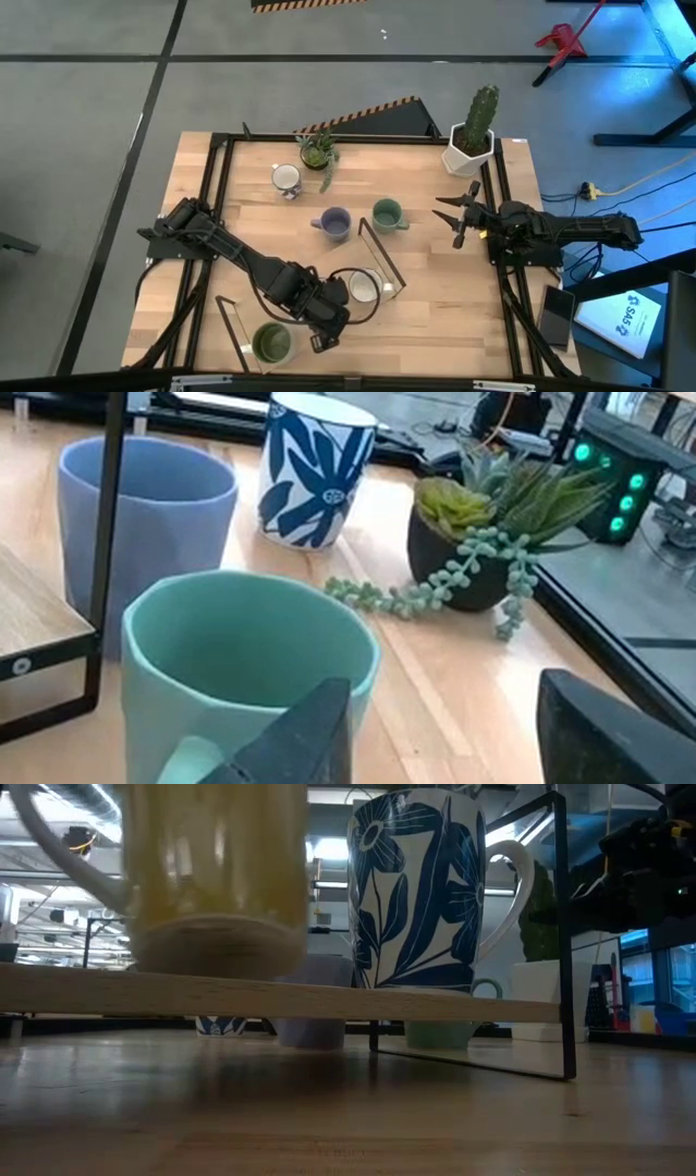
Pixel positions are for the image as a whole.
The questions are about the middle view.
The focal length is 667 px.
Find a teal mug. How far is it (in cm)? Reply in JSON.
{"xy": [247, 679], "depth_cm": 27.4}
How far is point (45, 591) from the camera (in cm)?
31.1
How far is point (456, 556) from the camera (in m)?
0.470
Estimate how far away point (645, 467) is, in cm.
339.3
